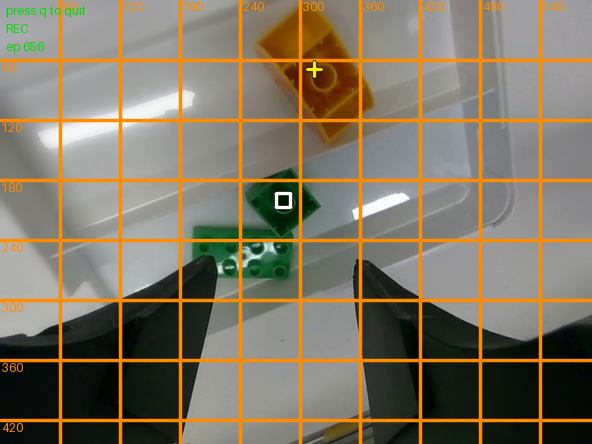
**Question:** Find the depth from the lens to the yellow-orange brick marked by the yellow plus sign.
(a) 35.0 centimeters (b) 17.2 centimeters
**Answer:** b

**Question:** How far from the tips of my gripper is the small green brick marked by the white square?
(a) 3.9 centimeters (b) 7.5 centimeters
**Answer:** b

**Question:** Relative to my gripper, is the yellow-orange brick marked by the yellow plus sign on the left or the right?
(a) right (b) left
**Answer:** a

